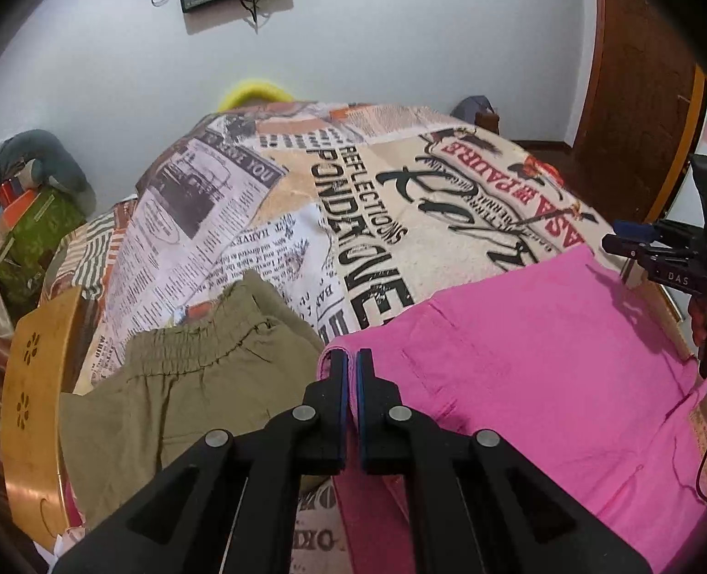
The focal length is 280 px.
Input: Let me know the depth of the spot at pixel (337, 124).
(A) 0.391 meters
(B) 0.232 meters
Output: (A) 0.391 meters
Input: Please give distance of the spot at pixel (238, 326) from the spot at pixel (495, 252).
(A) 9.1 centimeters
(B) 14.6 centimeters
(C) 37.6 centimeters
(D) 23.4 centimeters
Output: (D) 23.4 centimeters
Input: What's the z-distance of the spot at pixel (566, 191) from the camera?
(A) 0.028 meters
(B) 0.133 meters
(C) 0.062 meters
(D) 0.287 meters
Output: (D) 0.287 meters
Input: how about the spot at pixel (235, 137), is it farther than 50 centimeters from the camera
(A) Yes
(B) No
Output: (B) No
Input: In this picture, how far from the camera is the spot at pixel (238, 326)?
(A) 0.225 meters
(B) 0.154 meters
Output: (A) 0.225 meters
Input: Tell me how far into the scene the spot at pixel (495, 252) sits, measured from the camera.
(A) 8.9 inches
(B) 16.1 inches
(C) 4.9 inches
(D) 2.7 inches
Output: (A) 8.9 inches
